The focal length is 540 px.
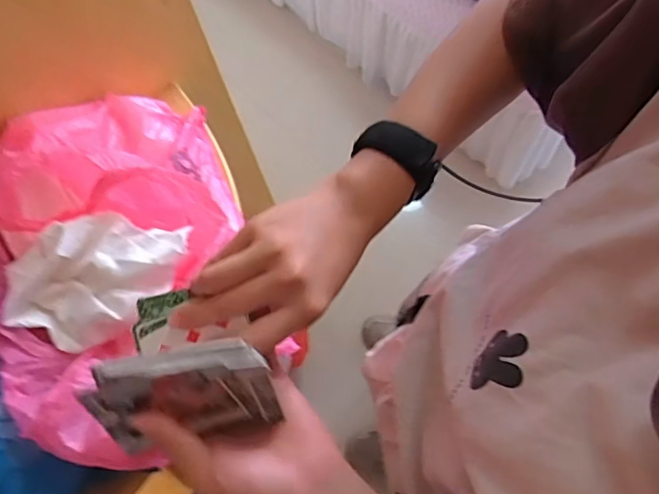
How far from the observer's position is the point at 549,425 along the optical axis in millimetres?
254

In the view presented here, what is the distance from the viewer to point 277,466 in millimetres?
306

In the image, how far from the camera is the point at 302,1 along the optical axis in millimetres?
1511

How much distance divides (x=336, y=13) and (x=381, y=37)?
150 millimetres

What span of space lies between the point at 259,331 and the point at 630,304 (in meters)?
0.196

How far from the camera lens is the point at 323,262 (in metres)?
0.329

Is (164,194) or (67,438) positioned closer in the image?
(67,438)

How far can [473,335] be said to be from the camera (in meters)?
0.360

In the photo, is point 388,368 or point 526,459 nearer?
point 526,459

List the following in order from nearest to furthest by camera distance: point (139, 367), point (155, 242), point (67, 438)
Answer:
point (139, 367)
point (67, 438)
point (155, 242)

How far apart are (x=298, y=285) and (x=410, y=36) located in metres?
1.149

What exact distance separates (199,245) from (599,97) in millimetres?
464

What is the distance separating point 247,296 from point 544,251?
172 millimetres

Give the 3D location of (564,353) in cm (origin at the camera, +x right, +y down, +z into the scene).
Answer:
(11.6, 5.3, 26.7)

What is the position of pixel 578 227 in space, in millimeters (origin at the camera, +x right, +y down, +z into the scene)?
(129, -10, 280)

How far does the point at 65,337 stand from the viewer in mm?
579

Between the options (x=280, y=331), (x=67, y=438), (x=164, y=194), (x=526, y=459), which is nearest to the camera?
(x=526, y=459)

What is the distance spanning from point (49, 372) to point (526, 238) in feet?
1.618

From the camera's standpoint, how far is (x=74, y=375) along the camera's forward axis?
523 millimetres

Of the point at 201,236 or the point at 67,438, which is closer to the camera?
the point at 67,438

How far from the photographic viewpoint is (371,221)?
35.5 centimetres

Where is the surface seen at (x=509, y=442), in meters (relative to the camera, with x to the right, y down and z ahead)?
(0.090, 0.098, 0.271)

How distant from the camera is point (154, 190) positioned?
24.62 inches
